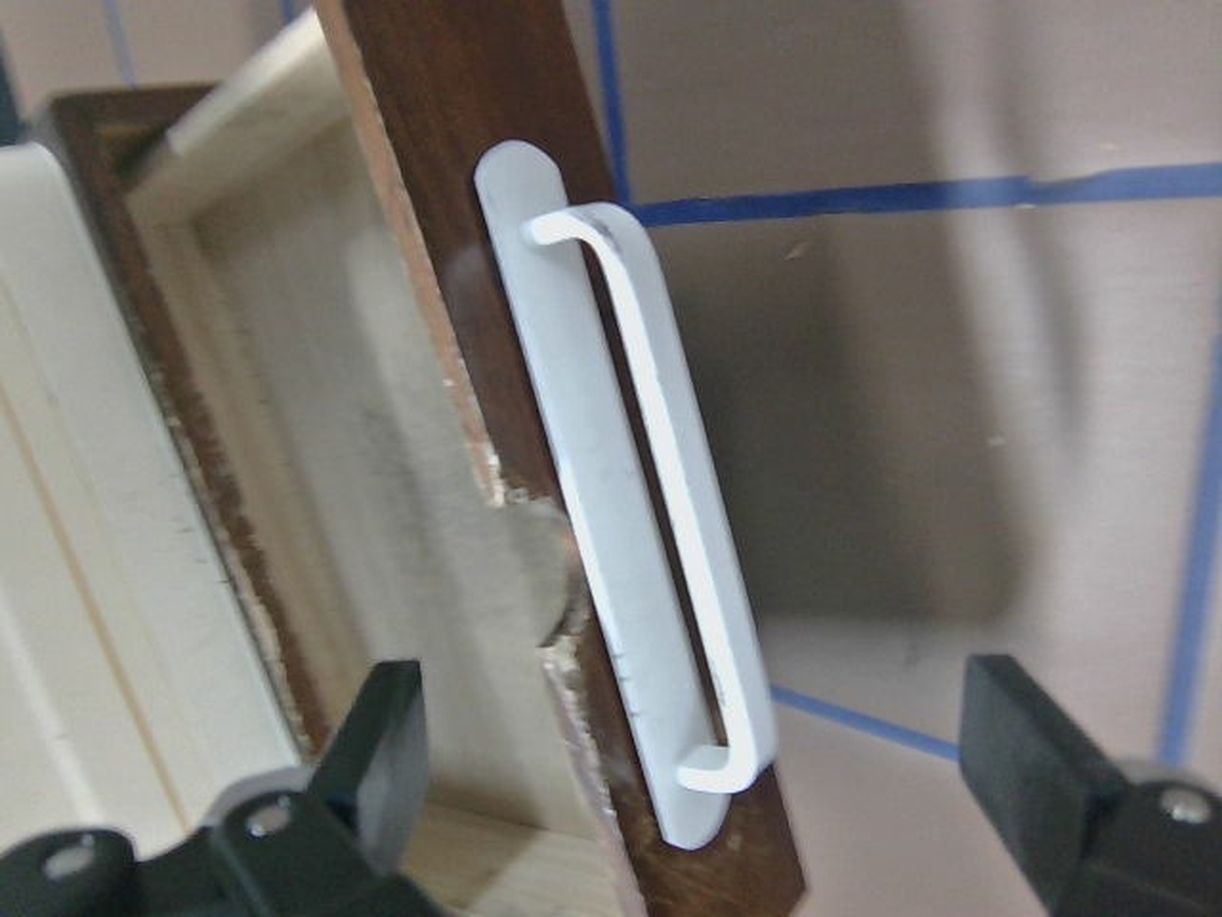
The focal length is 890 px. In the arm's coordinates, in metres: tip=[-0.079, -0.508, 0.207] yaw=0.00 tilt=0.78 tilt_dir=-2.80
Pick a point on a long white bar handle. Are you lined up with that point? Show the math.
Long white bar handle: pixel (531, 220)
Where the gripper would land if lowered vertically: (1104, 366)
Error right in the picture ≈ -0.089 m
Error up in the picture ≈ 0.062 m
Picture right, in the arm's axes = (cos(yaw), sin(yaw)) = (cos(0.00), sin(0.00)) = (1.000, 0.000)
Picture up, in the arm's axes = (-sin(yaw), cos(yaw)) = (0.000, 1.000)
Move = error right × picture right + error up × picture up = -0.089 × (1.000, 0.000) + 0.062 × (0.000, 1.000) = (-0.089, 0.062) m
Goal = tip + move = (-0.079, -0.508) + (-0.089, 0.062) = (-0.168, -0.446) m
Length of the move = √((-0.089)² + 0.062²) = 0.108 m
Lined up (within 0.02 m)? 0.108 ≥ 0.02, so no
